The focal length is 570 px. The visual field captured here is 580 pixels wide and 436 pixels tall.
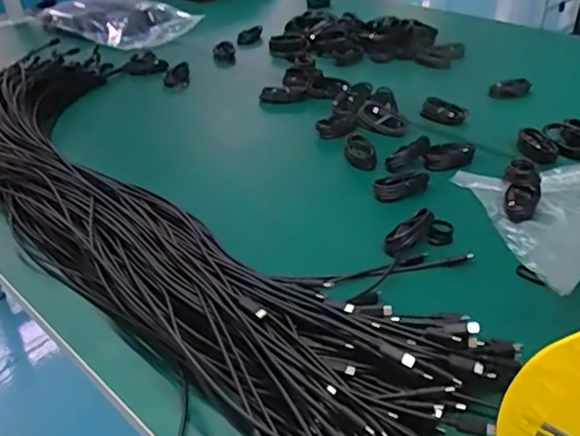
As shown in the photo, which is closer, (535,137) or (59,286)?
(59,286)

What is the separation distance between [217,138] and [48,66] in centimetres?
33.7

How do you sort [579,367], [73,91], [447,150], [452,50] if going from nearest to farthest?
1. [579,367]
2. [447,150]
3. [73,91]
4. [452,50]

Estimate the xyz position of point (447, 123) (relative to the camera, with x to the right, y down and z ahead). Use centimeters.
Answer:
(24.5, -14.6, 88.1)

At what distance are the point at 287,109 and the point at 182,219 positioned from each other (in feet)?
1.254

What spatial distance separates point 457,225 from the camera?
654 millimetres

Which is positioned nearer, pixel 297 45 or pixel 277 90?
pixel 277 90

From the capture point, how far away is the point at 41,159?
695 mm

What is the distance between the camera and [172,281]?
51.7cm

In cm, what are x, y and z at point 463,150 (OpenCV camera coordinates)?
(23.6, -9.2, 77.3)

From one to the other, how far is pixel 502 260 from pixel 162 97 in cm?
65.0

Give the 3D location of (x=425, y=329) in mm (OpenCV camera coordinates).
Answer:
(111, 91, 467)

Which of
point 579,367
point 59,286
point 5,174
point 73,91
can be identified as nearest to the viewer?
point 579,367

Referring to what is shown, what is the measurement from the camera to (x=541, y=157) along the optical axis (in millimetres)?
783

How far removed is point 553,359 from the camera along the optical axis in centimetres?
23.2

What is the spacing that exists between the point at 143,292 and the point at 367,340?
203 mm

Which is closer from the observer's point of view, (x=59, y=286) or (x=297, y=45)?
(x=59, y=286)

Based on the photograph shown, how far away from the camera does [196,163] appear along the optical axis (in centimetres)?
94.2

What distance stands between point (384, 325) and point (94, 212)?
0.328 m

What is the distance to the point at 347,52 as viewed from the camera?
112.1cm

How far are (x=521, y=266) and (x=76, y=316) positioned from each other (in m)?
0.452

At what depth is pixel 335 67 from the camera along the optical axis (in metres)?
1.090

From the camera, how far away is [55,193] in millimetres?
626
